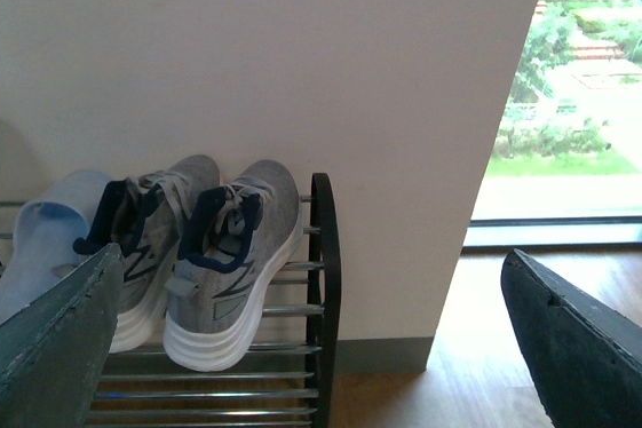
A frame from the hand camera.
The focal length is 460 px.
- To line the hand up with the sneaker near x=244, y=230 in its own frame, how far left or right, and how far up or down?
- left by 39 mm, down by 205 mm
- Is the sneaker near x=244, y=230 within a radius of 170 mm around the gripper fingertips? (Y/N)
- N
